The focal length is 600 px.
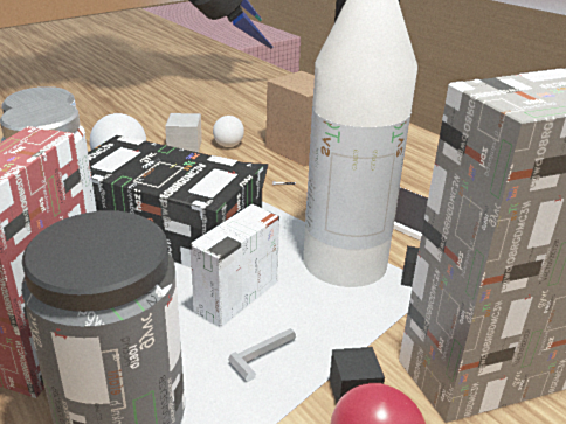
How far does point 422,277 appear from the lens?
15.95 inches

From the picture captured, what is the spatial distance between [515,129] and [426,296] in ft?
0.46

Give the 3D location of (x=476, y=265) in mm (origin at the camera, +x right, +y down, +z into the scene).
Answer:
(108, 30, 350)

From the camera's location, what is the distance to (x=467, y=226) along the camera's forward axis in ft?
1.15

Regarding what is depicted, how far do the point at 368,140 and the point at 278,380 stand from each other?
0.617 ft

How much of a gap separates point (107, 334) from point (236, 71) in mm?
779

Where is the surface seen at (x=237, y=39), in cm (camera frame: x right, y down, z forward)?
(-14.9, -56.5, 194.4)

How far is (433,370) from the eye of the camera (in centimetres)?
41.3

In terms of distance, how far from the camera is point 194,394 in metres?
0.42

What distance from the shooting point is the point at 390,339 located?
47.6 cm

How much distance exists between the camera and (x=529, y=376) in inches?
16.39

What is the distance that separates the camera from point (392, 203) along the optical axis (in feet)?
1.64

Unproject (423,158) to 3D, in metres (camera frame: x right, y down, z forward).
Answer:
(0.170, -0.066, 0.752)

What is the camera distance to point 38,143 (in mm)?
377

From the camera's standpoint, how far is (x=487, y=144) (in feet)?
1.06

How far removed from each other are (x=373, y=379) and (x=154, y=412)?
0.472 ft
